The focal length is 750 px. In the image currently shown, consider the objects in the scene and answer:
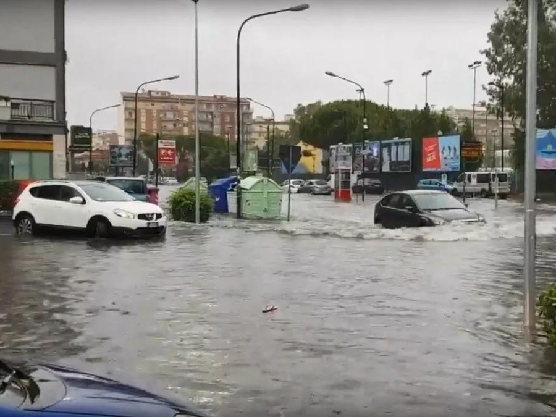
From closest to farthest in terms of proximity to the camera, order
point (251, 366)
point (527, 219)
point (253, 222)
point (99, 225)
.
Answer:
1. point (251, 366)
2. point (527, 219)
3. point (99, 225)
4. point (253, 222)

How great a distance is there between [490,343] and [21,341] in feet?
16.4

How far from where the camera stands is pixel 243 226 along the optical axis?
24.9m

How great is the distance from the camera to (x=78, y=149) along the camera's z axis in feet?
162

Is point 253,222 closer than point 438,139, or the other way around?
point 253,222

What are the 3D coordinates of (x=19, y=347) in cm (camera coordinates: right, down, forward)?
(-266, 143, 784)

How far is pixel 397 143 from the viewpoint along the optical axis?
240 feet

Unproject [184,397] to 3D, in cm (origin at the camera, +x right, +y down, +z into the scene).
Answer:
(-74, 150, 600)

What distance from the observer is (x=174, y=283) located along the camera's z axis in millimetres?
12076

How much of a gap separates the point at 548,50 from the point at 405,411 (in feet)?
178

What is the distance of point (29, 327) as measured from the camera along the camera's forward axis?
8837mm

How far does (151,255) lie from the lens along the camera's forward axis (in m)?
16.1

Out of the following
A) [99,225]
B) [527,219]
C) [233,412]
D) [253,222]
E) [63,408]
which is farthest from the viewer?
[253,222]

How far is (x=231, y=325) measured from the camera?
887 cm

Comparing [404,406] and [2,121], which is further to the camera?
[2,121]

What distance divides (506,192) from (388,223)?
35.9 meters

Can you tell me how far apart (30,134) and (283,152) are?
1405 centimetres

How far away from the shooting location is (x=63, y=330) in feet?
28.3

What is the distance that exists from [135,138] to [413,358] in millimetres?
51243

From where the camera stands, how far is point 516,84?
187ft

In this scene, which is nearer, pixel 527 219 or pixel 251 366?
pixel 251 366

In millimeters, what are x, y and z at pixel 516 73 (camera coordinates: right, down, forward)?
(18330, -10415, 57434)

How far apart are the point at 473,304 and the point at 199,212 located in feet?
56.6
